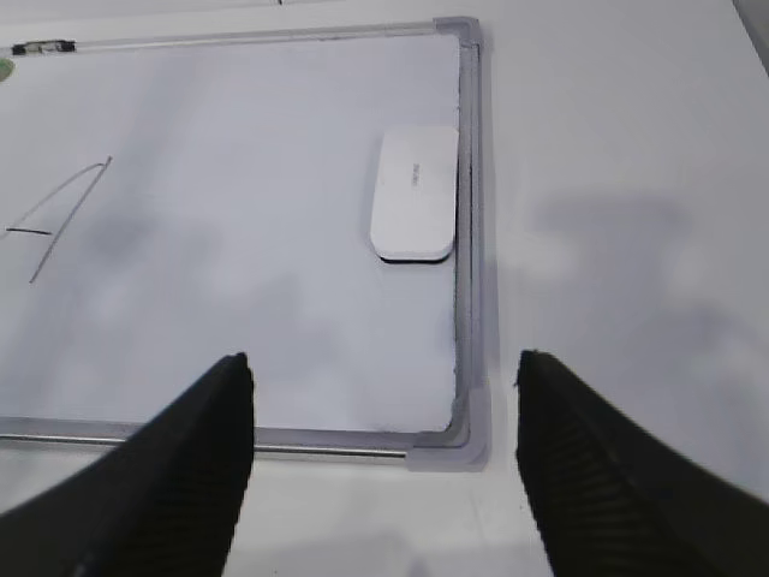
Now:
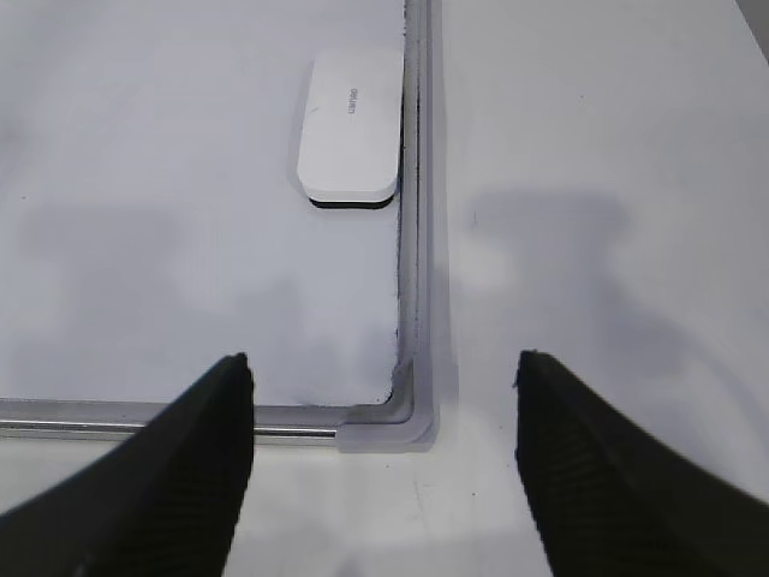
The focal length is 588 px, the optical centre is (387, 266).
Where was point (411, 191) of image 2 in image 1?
[465, 248]
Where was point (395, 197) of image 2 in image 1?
[452, 254]
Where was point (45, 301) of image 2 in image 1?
[171, 344]
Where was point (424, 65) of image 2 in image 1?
[475, 136]
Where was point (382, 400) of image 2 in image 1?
[443, 428]
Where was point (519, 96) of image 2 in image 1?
[560, 161]
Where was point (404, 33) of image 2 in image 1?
[458, 106]
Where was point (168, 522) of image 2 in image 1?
on the gripper
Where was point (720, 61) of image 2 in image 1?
[745, 124]
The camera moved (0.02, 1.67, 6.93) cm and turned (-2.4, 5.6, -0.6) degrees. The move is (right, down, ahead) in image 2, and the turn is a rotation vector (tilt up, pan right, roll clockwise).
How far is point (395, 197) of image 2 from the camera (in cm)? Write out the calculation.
Same point in image 1: (452, 254)
Lens distortion: small
Without the rotation = (452, 254) rotated by (2.4, -5.6, 0.6) degrees = (395, 230)
Parallax in y = 230 − 197 = 33 px
Pixels from centre = 230 − 266 = -36 px
Depth = (focal length × move down − pixels from centre × move ahead) / parallax = (588 × 1.67 − (-36) × 6.93) / 33 = (981.96 − (-249.48)) / 33 = 1231.44 / 33 = 37.3 cm
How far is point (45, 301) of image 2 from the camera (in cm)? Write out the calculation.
Same point in image 1: (171, 344)
Lens distortion: small
Without the rotation = (171, 344) rotated by (2.4, -5.6, 0.6) degrees = (104, 319)
Parallax in x = 104 − 45 = 59 px
Pixels from centre = 104 − 387 = -283 px
Depth = (focal length × move right − pixels from centre × move ahead) / parallax = (588 × 0.02 − (-283) × 6.93) / 59 = (11.76 − (-1961.19)) / 59 = 1972.95 / 59 = 33.4 cm
